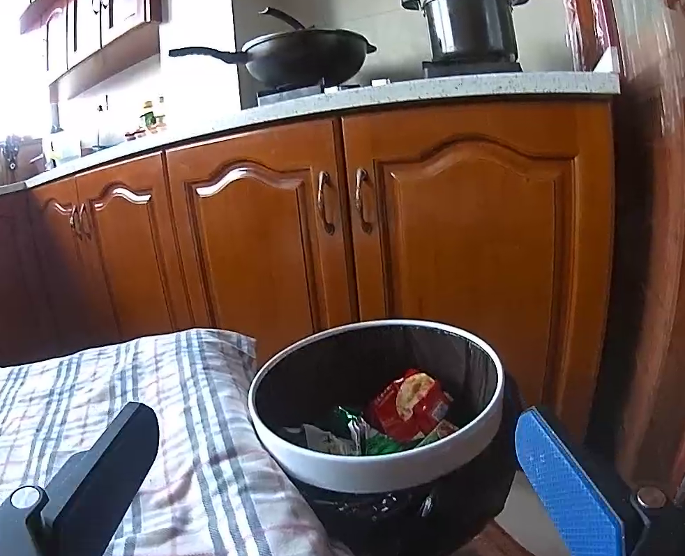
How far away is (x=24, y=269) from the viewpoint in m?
1.316

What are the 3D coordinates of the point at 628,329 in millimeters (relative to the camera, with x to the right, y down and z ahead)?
(523, 93, 656)

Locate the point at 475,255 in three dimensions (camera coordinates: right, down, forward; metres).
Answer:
(0.217, -0.037, 0.680)

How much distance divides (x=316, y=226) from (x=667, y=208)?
0.596 metres

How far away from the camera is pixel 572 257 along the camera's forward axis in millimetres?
607

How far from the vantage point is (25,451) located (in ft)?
0.911

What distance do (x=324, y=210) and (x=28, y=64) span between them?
6.574 ft

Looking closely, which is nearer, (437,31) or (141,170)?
(437,31)

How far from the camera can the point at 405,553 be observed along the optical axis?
0.777 ft

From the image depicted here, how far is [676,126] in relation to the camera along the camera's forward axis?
1.292ft

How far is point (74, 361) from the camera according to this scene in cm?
43.7

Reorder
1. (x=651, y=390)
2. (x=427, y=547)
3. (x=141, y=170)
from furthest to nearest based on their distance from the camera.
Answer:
(x=141, y=170)
(x=651, y=390)
(x=427, y=547)

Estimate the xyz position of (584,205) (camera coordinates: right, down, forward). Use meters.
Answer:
(0.366, -0.109, 0.572)

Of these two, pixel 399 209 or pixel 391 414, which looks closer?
pixel 391 414

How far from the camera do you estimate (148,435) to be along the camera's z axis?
0.100 m

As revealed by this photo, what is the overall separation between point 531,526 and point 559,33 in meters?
1.191

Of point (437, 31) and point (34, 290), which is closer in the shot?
point (437, 31)

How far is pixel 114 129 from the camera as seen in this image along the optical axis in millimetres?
1735

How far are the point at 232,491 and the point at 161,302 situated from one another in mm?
934

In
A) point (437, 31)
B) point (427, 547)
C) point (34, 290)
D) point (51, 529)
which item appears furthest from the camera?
point (34, 290)

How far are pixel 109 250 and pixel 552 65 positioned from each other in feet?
4.449

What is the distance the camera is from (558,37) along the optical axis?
3.077ft

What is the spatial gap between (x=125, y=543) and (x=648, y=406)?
65.2 cm
